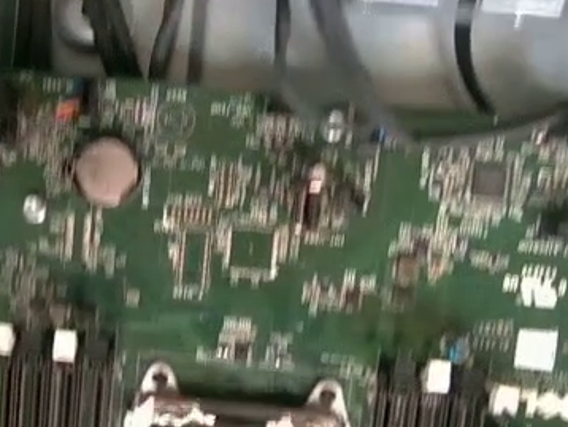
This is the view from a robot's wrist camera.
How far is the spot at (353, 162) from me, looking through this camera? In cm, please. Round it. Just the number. 21
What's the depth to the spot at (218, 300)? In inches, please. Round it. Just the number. 8
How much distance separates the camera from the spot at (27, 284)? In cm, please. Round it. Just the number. 20
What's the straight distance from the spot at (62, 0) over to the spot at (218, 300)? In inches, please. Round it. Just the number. 5
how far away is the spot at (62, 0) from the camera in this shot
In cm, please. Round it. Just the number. 21
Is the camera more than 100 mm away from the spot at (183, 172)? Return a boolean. true
